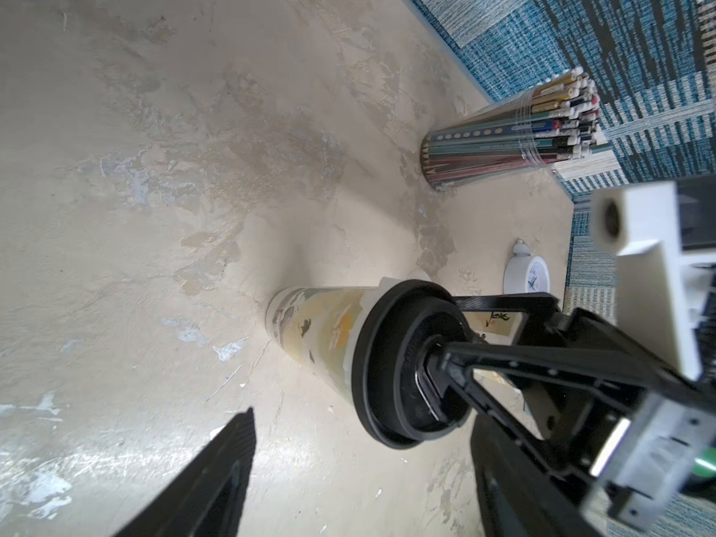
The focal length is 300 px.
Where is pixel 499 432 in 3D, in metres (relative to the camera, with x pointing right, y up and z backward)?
(0.038, -0.041, -0.081)

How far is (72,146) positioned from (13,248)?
0.242 ft

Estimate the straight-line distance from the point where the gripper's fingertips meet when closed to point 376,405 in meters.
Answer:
0.065

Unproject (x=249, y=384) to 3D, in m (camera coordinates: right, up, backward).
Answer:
(-0.101, -0.101, -0.286)

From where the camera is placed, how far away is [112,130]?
0.226 m

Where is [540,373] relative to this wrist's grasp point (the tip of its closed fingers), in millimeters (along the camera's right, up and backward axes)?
(81, 3, -40)

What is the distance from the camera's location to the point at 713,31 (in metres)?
0.377

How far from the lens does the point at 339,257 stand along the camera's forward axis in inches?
13.42

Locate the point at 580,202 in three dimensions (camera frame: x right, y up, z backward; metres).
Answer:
(0.596, 0.165, -0.787)

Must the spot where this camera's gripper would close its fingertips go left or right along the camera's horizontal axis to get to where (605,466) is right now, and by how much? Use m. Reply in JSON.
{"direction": "right", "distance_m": 0.101}

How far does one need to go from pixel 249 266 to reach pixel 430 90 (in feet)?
1.144

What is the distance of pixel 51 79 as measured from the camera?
207mm

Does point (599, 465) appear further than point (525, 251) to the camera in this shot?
No

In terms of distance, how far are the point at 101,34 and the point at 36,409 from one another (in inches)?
9.89

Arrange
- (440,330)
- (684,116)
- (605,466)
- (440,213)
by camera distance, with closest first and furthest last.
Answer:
(605,466) → (440,330) → (440,213) → (684,116)

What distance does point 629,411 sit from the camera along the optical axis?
0.391ft

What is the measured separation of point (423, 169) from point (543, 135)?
0.502 ft

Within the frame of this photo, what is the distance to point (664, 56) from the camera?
41.5cm

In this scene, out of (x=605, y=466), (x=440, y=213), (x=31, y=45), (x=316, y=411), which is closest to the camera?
(x=605, y=466)

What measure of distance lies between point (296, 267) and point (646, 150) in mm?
736

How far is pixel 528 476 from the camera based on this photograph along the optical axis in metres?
0.067

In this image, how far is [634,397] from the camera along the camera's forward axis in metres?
0.120

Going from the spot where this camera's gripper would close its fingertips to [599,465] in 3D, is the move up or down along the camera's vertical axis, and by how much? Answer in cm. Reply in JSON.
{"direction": "down", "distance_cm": 2.9}

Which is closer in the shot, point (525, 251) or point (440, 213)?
point (440, 213)

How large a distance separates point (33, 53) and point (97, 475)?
0.909 ft

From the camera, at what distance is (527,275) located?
54.4 cm

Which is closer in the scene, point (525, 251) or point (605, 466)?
point (605, 466)
